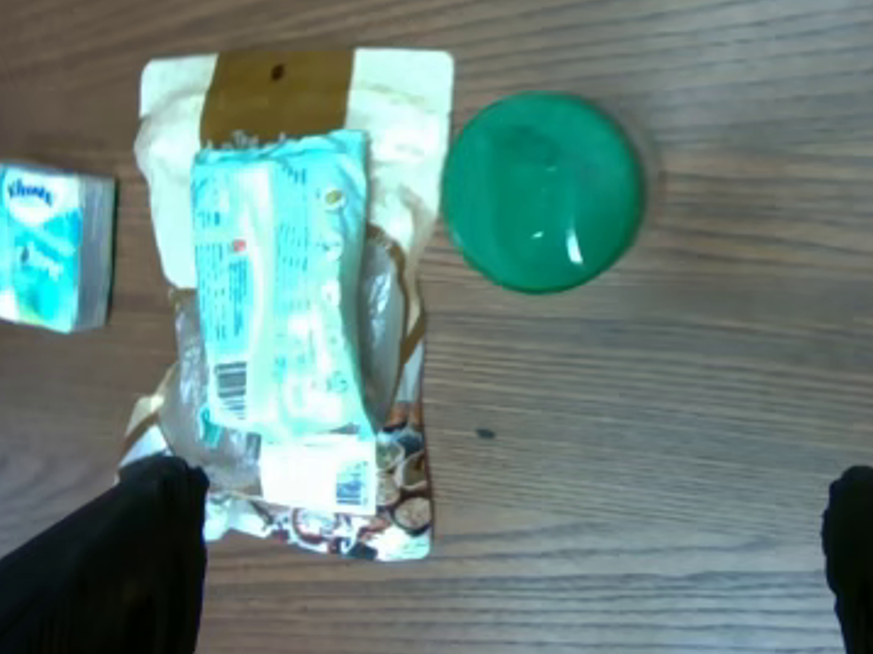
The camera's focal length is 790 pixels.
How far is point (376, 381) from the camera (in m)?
0.339
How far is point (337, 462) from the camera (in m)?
0.339
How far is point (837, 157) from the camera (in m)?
0.308
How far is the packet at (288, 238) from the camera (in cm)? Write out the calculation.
True size ≈ 21.8 cm
Opposite edges: (274, 537), (297, 52)
Size in the image = sqrt((297 - 274)^2 + (537 - 52)^2) = 486 px
Depth = focal length * true size / size in the image = 790 * 21.8 / 486 = 35.4 cm
